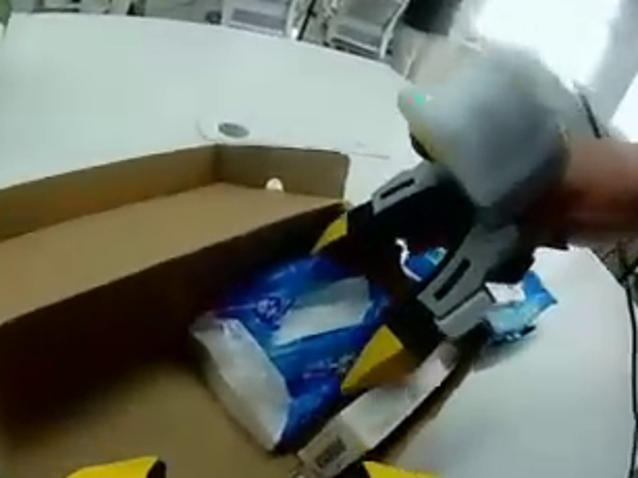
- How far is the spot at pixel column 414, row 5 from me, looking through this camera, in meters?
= 2.92
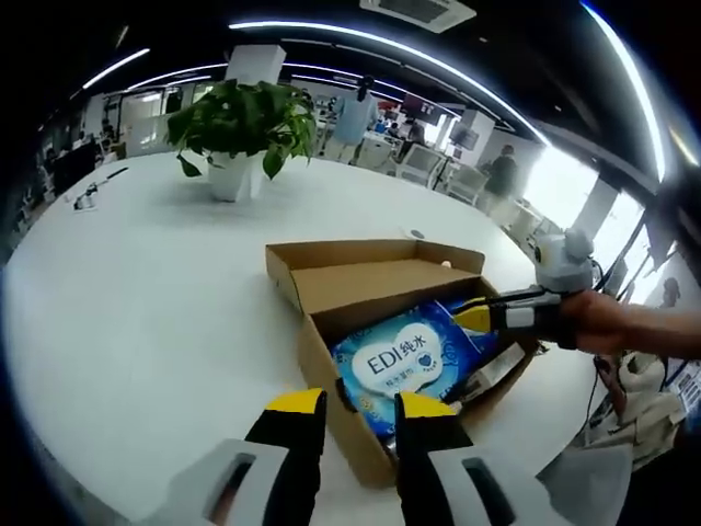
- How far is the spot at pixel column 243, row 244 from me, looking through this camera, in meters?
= 0.36
